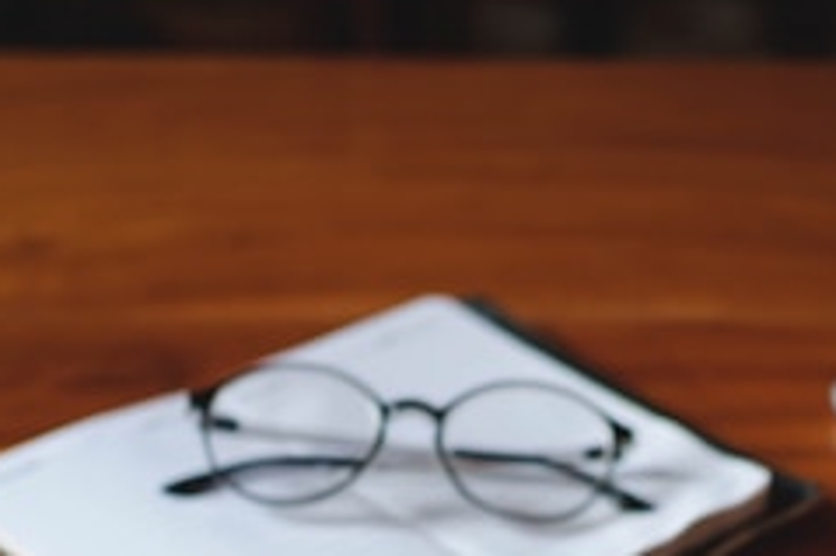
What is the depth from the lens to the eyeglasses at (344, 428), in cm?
94.2
